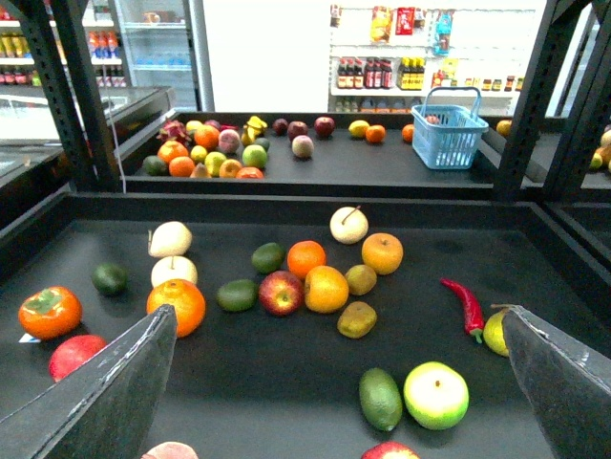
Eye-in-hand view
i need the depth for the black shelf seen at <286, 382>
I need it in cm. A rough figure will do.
57 cm
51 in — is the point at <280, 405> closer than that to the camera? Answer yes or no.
yes
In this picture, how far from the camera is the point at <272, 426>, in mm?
513 mm
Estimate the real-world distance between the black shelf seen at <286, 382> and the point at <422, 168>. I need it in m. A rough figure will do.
1.03 m
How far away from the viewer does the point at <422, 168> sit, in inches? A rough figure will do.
54 in
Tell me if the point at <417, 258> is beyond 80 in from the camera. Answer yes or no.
no
